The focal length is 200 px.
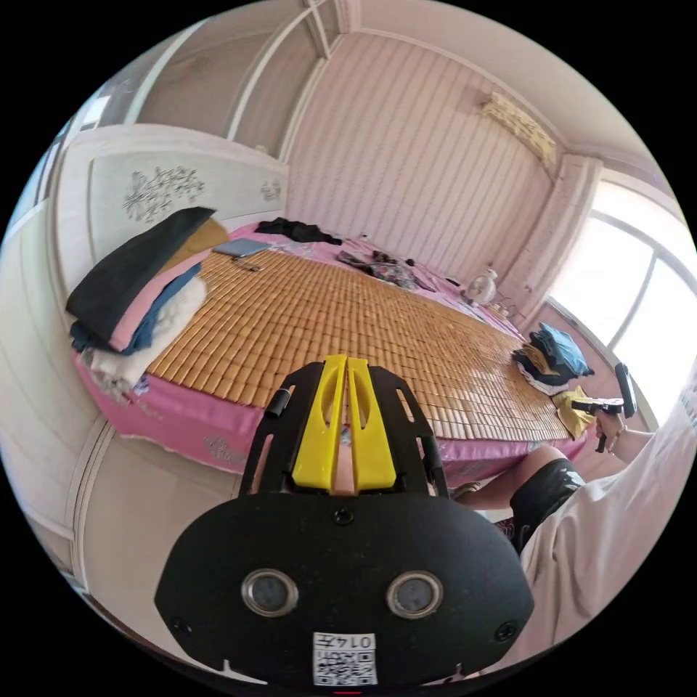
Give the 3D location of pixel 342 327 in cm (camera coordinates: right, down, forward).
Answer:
(-2.7, -7.4, 55.1)

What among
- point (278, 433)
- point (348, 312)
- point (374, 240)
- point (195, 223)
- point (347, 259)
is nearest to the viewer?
point (278, 433)

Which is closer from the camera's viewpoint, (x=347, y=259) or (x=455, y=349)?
(x=455, y=349)

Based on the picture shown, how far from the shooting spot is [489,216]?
149.6cm

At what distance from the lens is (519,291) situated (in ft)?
5.483

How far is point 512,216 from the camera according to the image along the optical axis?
1.440 metres

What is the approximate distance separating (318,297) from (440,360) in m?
0.431

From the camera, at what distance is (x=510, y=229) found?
152.8 cm

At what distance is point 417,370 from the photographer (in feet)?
1.682

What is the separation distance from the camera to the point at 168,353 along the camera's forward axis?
0.312 meters

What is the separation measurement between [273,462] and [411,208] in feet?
6.949

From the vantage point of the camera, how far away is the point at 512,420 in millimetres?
480

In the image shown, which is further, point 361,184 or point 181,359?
point 361,184

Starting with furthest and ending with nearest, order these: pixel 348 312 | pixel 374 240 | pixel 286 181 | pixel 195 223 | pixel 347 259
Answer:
pixel 374 240, pixel 286 181, pixel 347 259, pixel 348 312, pixel 195 223

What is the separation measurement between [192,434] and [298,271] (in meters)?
0.667

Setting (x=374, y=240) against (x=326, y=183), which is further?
(x=374, y=240)

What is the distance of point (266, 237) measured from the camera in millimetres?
1042

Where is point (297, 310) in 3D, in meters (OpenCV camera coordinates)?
(-0.152, -0.122, 0.547)

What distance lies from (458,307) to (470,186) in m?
1.402

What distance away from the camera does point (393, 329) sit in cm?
63.3

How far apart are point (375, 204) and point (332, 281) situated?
4.447ft

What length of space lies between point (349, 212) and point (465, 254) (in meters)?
1.239

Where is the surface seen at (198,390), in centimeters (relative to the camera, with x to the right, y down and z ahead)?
(-26.8, 6.4, 29.5)
